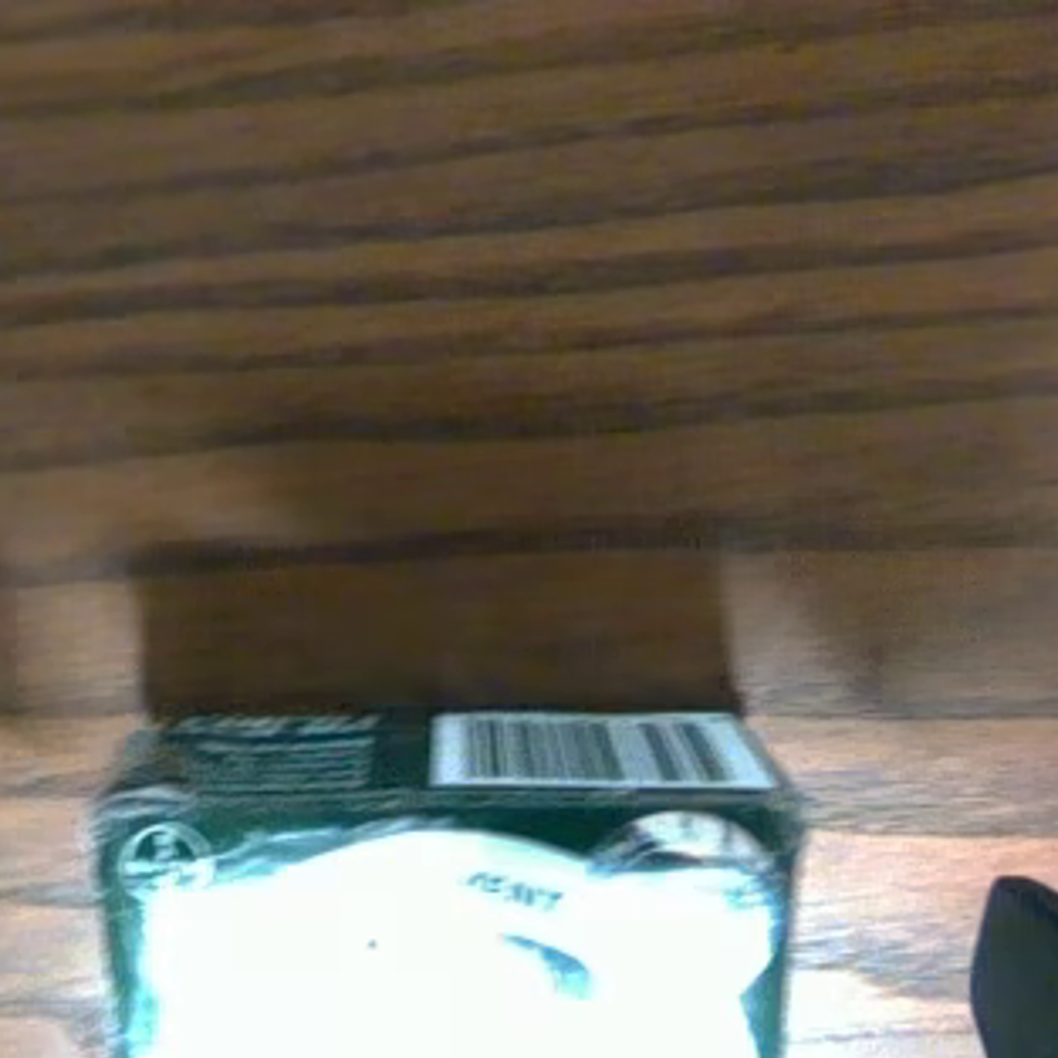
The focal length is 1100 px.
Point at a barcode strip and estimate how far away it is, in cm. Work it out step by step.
Location: (498, 748)
Opposite edges: (434, 748), (755, 752)
Size in the image = √((755 − 434)² + (752 − 748)²) = 321 px
Real size ≈ 3.0 cm
Depth = focal length × real size / size in the image = 1100 × 3.0 / 321 = 10.3 cm
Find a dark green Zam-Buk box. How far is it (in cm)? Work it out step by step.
Location: (454, 907)
Opposite edges: (113, 963), (785, 963)
Size in the image = 785 − 113 = 672 px
Real size ≈ 5.7 cm
Depth = focal length × real size / size in the image = 1100 × 5.7 / 672 = 9.3 cm
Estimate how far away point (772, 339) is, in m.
0.108
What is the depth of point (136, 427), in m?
0.112
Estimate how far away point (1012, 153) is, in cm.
10.3
